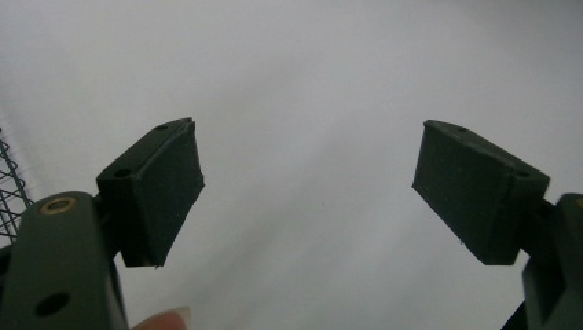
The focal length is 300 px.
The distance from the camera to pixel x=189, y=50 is 19.9 centimeters.
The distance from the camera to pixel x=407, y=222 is 15.9 centimeters.
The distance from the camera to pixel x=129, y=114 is 17.7 centimeters.
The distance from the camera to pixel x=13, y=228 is 14.7 centimeters.
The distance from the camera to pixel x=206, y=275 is 14.3 centimeters.
